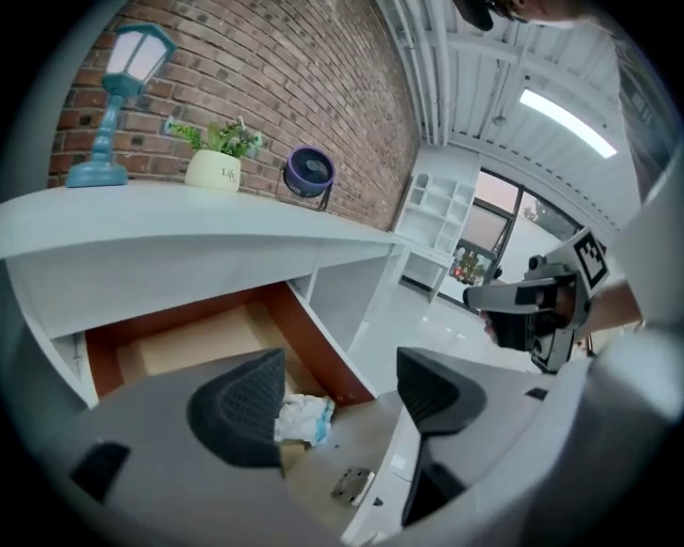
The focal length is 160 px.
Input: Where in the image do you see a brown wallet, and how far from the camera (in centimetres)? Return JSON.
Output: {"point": null, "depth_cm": null}
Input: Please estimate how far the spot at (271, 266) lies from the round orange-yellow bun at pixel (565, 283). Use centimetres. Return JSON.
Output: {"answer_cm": null}
Input: Find a potted plant and give the pixel. Return JSON.
Output: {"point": [218, 165]}
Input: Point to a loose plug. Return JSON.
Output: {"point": null}
Input: Do you have the drawer in sight? Return JSON.
Output: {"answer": true}
Input: Check whether the camera can see a small purple fan. Return JSON.
Output: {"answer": true}
